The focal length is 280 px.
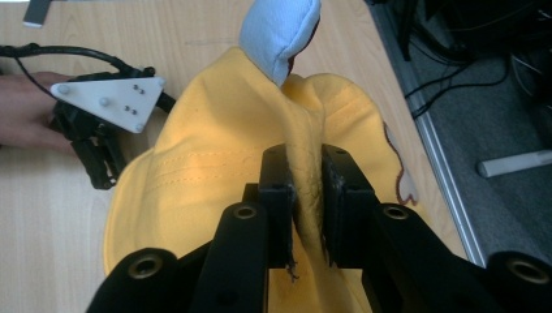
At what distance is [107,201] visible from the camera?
0.328 meters

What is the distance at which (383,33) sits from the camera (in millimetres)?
1361

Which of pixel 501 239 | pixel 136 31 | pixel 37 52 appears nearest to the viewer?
pixel 37 52

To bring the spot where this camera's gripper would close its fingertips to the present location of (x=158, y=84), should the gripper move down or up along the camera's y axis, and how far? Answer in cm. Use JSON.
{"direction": "up", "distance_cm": 7.4}

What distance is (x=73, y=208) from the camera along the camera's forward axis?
1.043ft

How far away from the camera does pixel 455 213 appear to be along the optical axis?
3.810ft

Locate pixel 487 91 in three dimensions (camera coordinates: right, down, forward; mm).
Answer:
(1070, -323, 1416)

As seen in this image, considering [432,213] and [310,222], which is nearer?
[310,222]

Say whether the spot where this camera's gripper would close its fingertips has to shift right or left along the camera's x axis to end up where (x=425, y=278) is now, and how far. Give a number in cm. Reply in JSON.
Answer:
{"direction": "right", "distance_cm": 1.8}

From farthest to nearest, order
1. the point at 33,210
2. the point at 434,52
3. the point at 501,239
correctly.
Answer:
1. the point at 434,52
2. the point at 501,239
3. the point at 33,210

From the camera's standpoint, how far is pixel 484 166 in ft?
4.020

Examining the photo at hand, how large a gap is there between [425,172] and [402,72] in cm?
103.4

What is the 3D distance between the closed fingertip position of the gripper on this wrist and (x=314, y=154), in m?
0.022

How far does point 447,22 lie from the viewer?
128.5cm

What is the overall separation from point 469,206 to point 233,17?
48.82 inches

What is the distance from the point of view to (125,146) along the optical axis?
1.145 feet

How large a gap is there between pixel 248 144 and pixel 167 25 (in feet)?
1.205

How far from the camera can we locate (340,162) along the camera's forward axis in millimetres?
92

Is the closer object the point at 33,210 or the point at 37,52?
the point at 37,52

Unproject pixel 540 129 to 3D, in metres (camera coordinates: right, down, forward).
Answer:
(1.345, -0.133, 1.425)

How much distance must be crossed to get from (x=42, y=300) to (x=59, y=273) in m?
0.027

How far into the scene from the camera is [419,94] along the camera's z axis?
1.306 meters

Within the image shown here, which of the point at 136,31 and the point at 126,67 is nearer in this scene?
the point at 126,67

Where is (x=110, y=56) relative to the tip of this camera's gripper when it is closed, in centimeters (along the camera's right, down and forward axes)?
(-15.5, -9.4, 13.5)

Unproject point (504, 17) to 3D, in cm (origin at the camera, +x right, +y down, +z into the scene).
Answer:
(84.7, -51.2, 104.0)

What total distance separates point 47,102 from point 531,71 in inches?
82.51

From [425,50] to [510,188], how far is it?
29.78 inches
